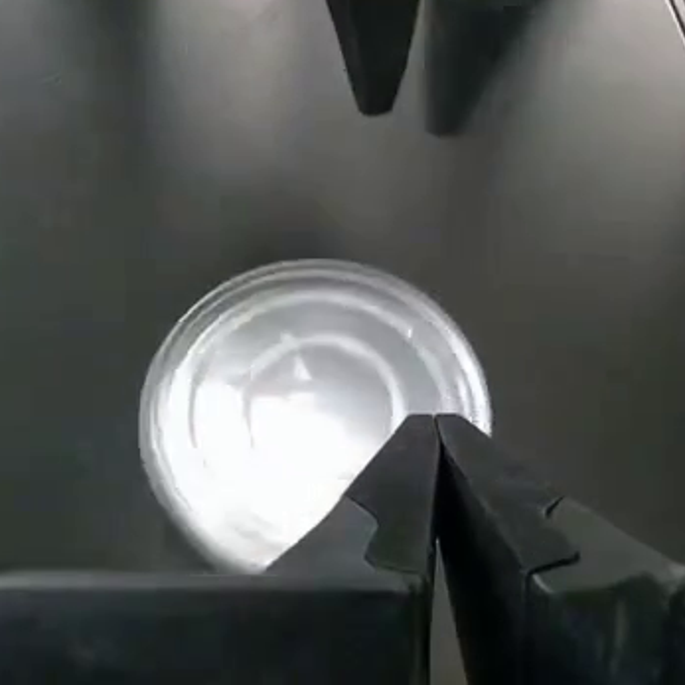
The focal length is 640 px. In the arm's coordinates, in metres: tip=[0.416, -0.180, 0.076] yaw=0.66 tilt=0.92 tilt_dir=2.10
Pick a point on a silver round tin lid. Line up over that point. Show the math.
Silver round tin lid: pixel (318, 350)
Going straight down, the gripper lands at: (370, 556)
Error right in the picture ≈ -0.020 m
Error up in the picture ≈ 0.041 m
Picture right, in the arm's axes = (cos(yaw), sin(yaw)) = (cos(0.66), sin(0.66)) = (0.790, 0.613)
Picture up, in the arm's axes = (-sin(yaw), cos(yaw)) = (-0.613, 0.790)
Move = error right × picture right + error up × picture up = -0.020 × (0.790, 0.613) + 0.041 × (-0.613, 0.790) = (-0.041, 0.020) m
Target = tip + move = (0.416, -0.180) + (-0.041, 0.020) = (0.375, -0.160) m
Distance to move = √((-0.041)² + 0.020²) = 0.046 m
Lined up already (within 0.02 m)? 0.046 ≥ 0.02, so no
